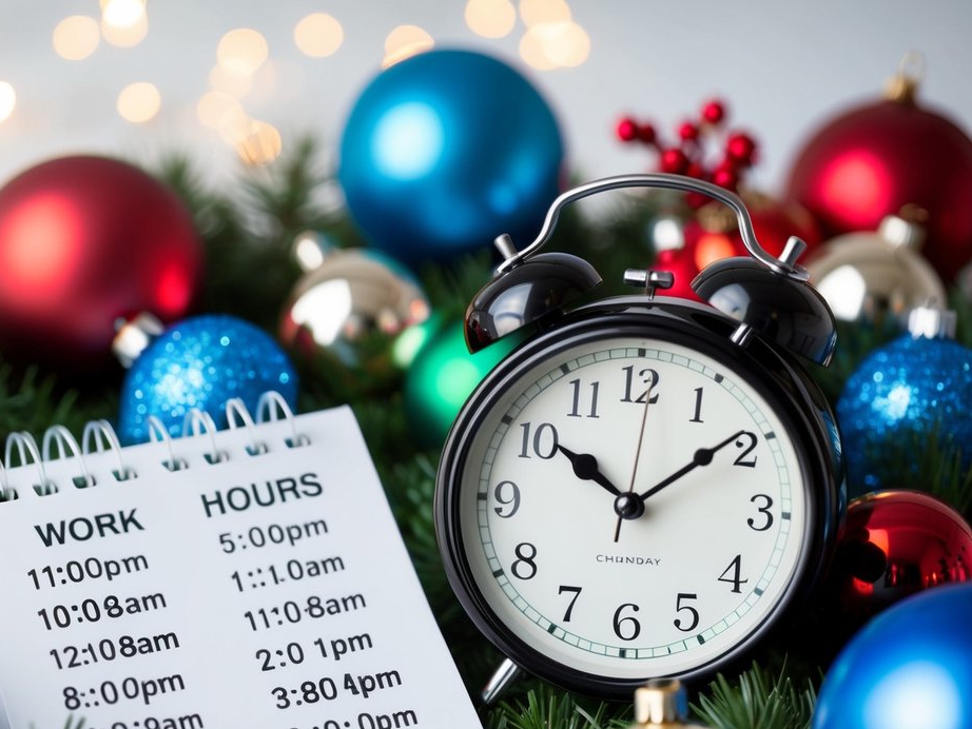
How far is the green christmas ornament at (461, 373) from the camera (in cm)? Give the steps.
Endpoints: (515, 335), (430, 446)
Physical size ~ 4.6 cm
Apparent size = sqrt((515 - 430)**2 + (446 - 335)**2) = 140 px
Focal length ~ 2910 px
Depth = focal length * physical size / apparent size = 2910 * 4.6 / 140 = 95.6 cm
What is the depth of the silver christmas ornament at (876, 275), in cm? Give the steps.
Endpoints: (809, 277), (922, 234)
Physical size ~ 4.2 cm
Apparent size = sqrt((922 - 809)**2 + (277 - 234)**2) = 121 px
Depth = focal length * physical size / apparent size = 2910 * 4.2 / 121 = 101.0 cm
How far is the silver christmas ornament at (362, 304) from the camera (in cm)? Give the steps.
Endpoints: (295, 284), (425, 321)
Physical size ~ 4.7 cm
Apparent size = sqrt((425 - 295)**2 + (321 - 284)**2) = 135 px
Depth = focal length * physical size / apparent size = 2910 * 4.7 / 135 = 101.3 cm
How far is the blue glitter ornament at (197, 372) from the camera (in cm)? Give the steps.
Endpoints: (118, 410), (297, 377)
Physical size ~ 5.8 cm
Apparent size = sqrt((297 - 118)**2 + (410 - 377)**2) = 182 px
Depth = focal length * physical size / apparent size = 2910 * 5.8 / 182 = 92.7 cm
